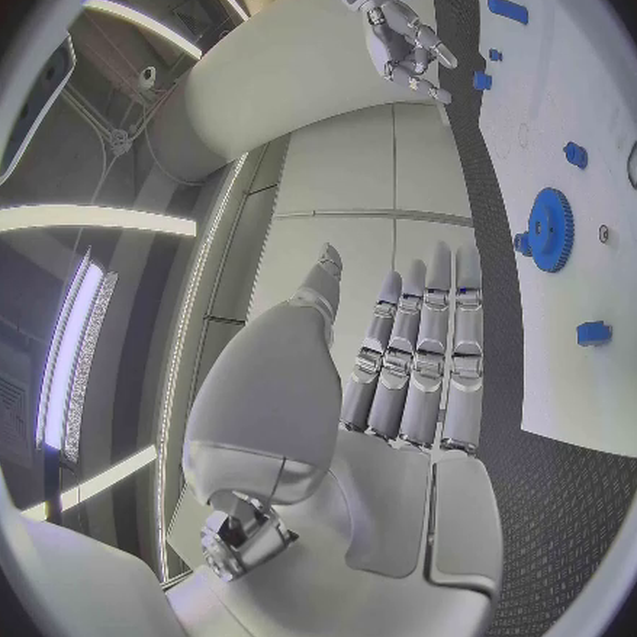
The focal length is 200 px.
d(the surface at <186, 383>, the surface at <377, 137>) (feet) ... 7
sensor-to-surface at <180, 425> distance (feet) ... 5
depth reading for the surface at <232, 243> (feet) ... 5
